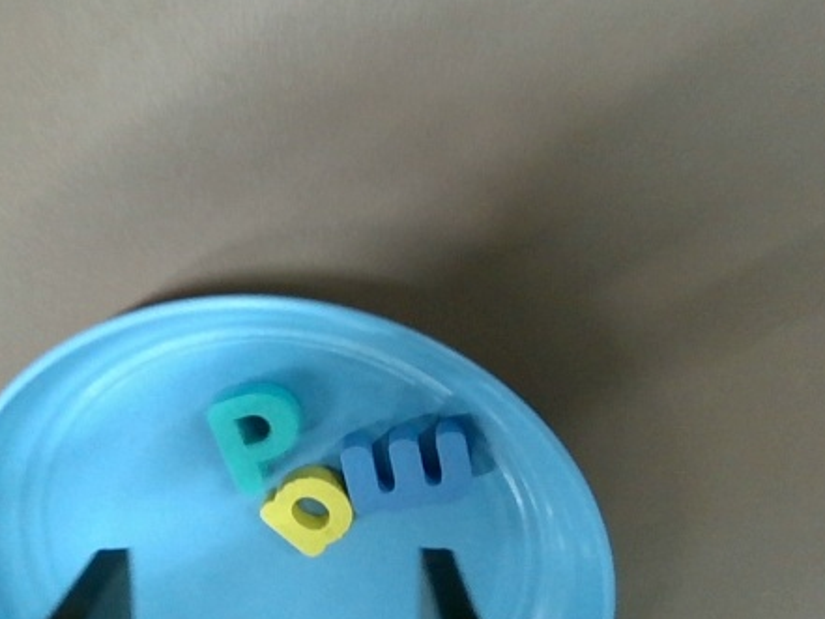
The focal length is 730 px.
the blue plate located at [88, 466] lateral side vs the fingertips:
left
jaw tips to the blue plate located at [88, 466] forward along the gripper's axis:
58 millimeters
